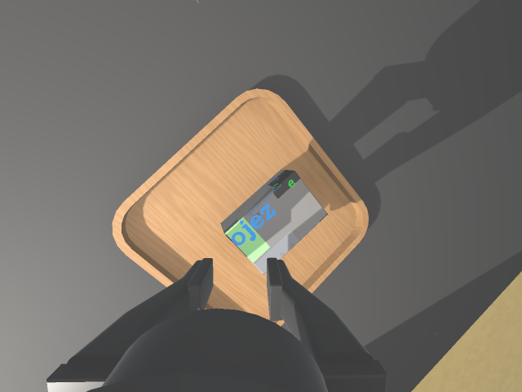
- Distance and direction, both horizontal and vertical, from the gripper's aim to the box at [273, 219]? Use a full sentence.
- Before approaching the box, the arm must first move 2.1 cm to the right and 3.0 cm up.
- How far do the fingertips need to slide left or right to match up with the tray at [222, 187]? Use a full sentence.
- To be in line with the tray, the fingertips should slide 1.4 cm to the left.
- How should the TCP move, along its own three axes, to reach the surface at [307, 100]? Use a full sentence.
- Expressed in the hand's own frame, the displacement to the surface at [307, 100] is 5.0 cm to the right, 11.5 cm up and 5.0 cm forward.
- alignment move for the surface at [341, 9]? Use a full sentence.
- Before approaching the surface at [341, 9], the arm must first move 7.4 cm to the right and 18.2 cm up.
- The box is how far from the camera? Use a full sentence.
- The box sits 15.7 cm from the camera.
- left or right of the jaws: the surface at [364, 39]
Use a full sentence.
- Aligning the TCP with the surface at [364, 39] requires a shift to the right.
